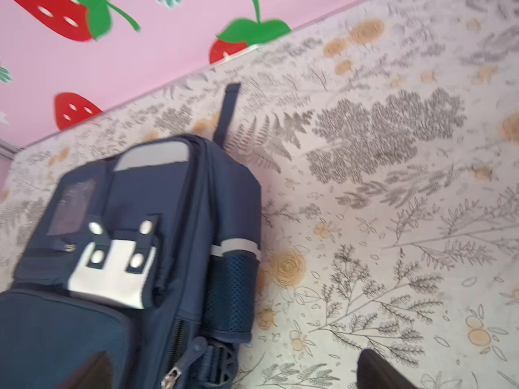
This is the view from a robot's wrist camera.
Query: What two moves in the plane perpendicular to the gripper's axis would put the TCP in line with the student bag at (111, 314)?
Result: You'd move 10 centimetres to the left and 8 centimetres down.
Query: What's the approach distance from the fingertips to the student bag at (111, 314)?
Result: About 10 centimetres, forward only.
